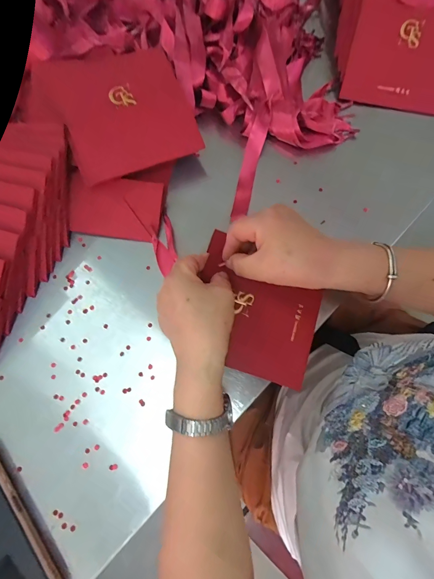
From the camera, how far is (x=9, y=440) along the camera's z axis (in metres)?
0.303

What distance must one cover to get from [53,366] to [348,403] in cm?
31.0

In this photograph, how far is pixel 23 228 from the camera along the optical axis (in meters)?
0.312

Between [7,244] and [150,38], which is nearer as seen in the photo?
[7,244]

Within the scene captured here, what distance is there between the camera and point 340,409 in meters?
0.282

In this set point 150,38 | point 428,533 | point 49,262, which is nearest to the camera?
point 428,533

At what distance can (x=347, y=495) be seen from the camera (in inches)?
8.05

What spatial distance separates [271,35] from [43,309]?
17.69 inches

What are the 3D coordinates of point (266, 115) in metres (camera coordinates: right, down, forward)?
(0.062, -0.221, 0.371)

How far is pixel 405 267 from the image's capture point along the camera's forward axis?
0.278 m

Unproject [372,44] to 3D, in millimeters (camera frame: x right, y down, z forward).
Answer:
(208, -328, 391)

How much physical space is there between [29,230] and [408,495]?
1.300 feet

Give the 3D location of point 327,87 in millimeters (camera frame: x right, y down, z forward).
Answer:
(156, -284, 413)

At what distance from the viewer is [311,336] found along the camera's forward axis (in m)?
0.318

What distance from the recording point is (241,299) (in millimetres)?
329

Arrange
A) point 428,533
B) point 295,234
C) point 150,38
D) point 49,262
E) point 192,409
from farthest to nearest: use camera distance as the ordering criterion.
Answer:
point 150,38 > point 49,262 > point 295,234 > point 192,409 > point 428,533

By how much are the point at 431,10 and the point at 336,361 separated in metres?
0.462

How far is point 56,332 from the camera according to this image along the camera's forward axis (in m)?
0.331

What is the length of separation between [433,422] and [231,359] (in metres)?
0.174

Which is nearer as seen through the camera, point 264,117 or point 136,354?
point 136,354

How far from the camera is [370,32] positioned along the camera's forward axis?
0.391 m

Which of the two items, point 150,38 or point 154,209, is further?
point 150,38

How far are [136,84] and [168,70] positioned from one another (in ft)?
0.153
